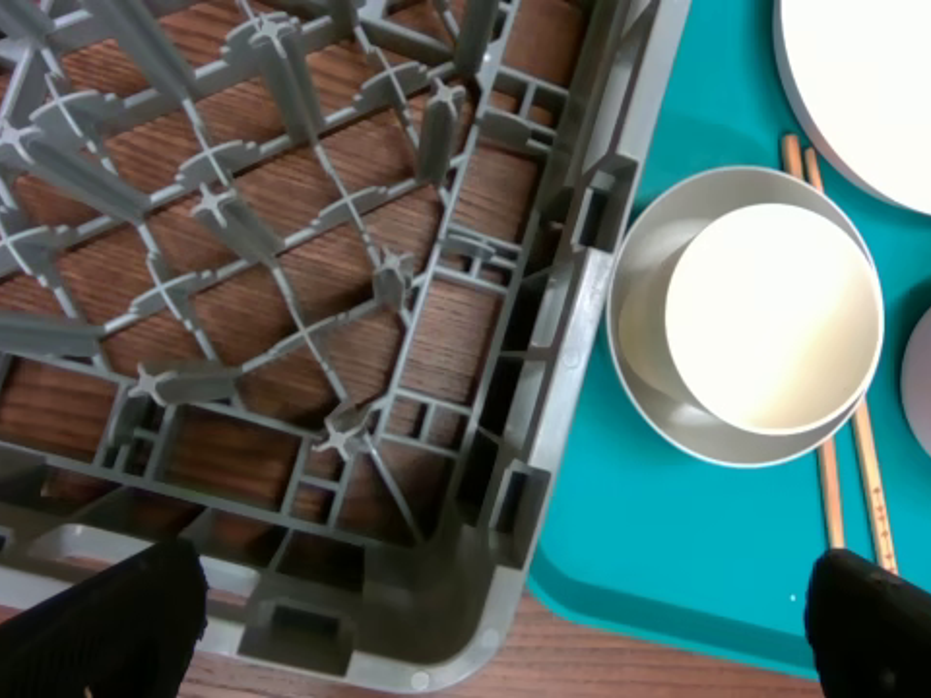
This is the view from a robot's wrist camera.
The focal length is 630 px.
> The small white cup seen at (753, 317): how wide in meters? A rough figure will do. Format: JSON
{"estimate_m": 0.08}
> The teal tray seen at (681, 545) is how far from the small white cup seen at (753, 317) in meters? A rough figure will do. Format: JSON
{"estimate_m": 0.13}
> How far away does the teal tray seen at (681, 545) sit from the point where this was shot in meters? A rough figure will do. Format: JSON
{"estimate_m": 0.29}
